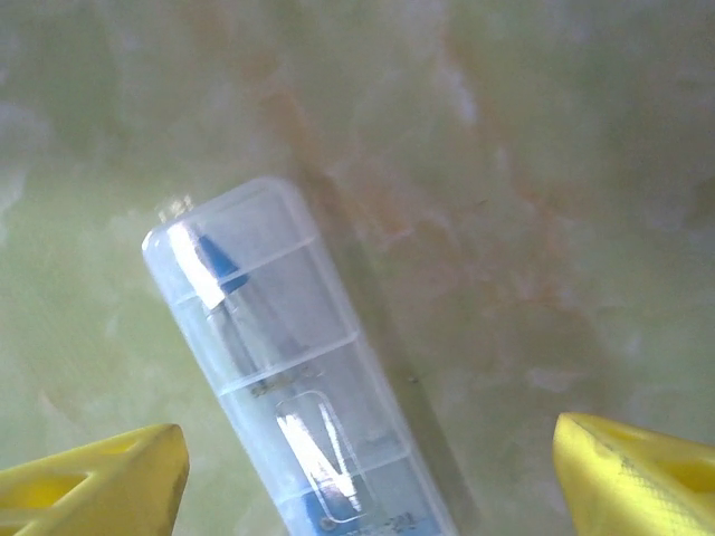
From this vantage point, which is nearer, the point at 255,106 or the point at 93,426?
the point at 255,106

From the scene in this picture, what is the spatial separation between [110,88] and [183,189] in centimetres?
3.3

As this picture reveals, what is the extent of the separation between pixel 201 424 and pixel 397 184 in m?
0.09

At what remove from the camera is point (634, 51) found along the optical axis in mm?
107

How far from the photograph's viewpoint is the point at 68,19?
11.5cm

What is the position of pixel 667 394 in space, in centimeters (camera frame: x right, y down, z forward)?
(8.7, 3.6, 12.2)

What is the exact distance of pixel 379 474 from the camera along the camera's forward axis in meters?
0.12

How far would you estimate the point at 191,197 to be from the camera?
12.1 centimetres

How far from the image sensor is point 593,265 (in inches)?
4.60

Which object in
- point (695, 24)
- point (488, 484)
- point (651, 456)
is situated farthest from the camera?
point (488, 484)

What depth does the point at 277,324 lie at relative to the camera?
11.3 centimetres

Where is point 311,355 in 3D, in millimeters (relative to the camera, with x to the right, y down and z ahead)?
(-13, 23, 114)

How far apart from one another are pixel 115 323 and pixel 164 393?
2.6 centimetres

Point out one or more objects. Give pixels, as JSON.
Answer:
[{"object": "small clear packet", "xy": [291, 369]}]

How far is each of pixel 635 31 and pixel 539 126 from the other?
31 millimetres

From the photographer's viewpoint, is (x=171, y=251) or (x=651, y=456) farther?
(x=171, y=251)

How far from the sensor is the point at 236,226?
4.49 inches

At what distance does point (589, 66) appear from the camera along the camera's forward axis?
108mm
